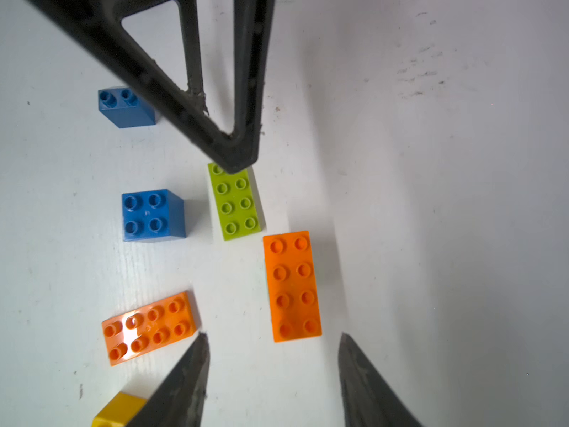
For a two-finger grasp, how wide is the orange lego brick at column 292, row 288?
around 3.2 cm
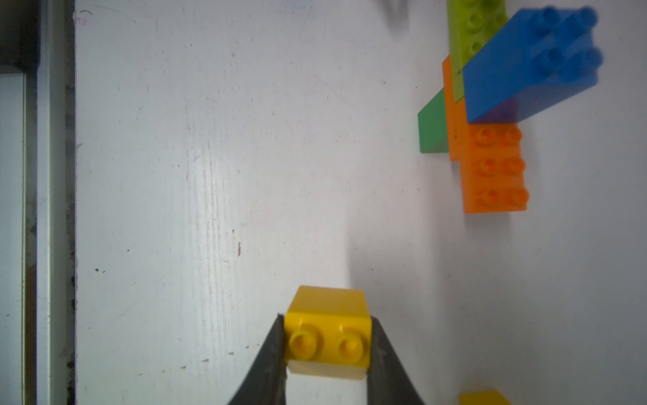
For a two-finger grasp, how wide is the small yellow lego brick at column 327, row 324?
around 3.1 cm
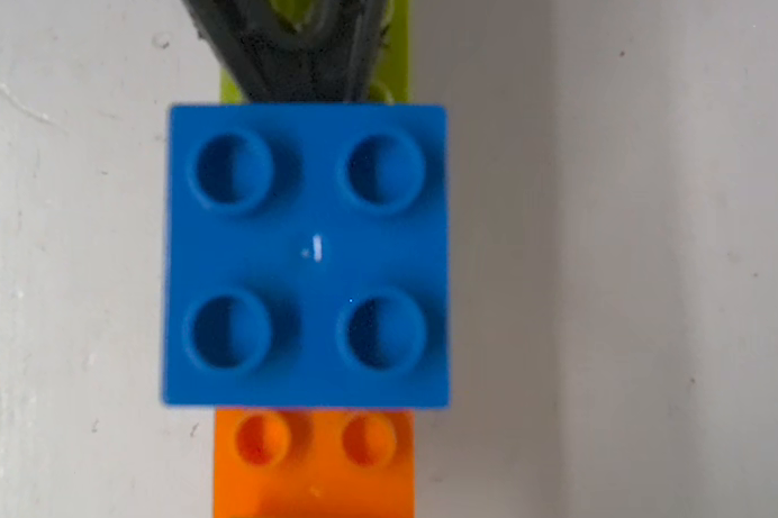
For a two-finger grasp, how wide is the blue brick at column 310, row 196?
around 3.0 cm
